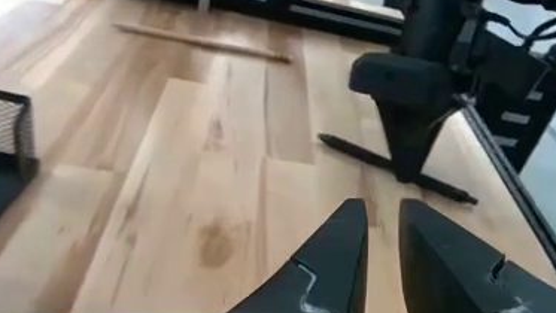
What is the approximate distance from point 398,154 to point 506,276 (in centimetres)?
31.9

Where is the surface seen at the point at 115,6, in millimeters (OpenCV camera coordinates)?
(-181, -170, 572)

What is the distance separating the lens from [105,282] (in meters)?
0.27

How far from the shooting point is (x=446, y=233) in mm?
82

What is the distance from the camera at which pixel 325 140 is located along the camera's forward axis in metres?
0.42

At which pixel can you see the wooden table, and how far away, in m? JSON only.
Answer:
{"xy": [210, 151], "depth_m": 0.385}

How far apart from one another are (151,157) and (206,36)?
23.4 centimetres

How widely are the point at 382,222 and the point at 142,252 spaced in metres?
0.17

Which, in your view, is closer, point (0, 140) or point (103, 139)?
point (0, 140)

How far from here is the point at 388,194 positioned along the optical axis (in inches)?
15.00

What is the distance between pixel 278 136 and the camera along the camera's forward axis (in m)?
0.42

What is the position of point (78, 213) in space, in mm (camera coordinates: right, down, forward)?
(-118, 34, 310)

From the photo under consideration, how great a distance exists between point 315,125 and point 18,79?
0.24 m

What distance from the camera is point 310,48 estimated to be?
592mm

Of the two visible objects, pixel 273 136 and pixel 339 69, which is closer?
pixel 273 136

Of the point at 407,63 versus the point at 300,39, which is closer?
the point at 407,63

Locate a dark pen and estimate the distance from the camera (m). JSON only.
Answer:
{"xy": [367, 155], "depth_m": 0.413}

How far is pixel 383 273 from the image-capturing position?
31.1cm

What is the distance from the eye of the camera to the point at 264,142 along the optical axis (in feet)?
1.34
